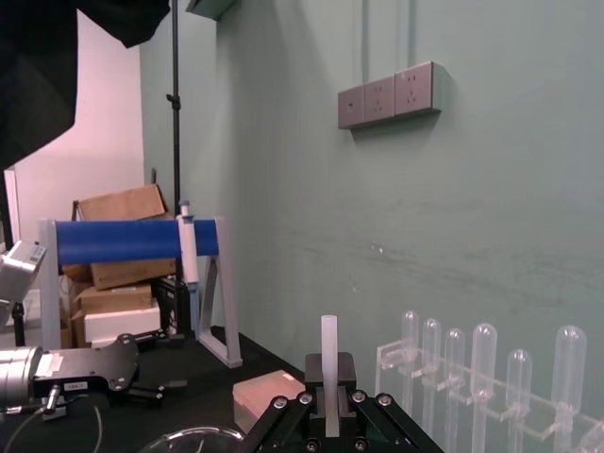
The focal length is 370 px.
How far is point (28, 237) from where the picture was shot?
216.0 cm

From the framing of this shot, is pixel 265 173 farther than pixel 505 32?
Yes

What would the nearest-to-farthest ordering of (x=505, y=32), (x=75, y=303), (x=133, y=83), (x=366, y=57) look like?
(x=505, y=32), (x=366, y=57), (x=75, y=303), (x=133, y=83)

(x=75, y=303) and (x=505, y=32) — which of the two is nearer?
(x=505, y=32)

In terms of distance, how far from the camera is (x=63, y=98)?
1.147m

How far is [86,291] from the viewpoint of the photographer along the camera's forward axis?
5.693 feet

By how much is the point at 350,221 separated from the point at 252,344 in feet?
1.245

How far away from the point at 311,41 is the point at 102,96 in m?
1.878

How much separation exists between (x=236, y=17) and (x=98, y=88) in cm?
142.8

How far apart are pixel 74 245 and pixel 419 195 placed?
629mm

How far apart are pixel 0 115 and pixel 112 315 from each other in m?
0.908

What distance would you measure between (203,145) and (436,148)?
3.920ft

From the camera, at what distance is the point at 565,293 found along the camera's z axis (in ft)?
1.855

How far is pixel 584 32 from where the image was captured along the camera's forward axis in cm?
53.1

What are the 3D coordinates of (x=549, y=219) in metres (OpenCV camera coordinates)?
(0.383, -0.021, 0.579)

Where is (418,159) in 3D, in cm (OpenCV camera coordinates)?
(23.3, -15.2, 76.6)

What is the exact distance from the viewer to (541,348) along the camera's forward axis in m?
0.595

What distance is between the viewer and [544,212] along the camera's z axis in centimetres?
58.4

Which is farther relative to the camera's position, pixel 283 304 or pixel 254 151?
pixel 254 151

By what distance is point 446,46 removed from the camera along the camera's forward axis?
70.0 centimetres

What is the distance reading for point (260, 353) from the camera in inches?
29.23

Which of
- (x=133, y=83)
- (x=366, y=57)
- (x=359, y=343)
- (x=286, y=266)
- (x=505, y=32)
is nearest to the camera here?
(x=505, y=32)

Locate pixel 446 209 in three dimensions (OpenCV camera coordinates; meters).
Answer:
(0.274, -0.046, 0.720)
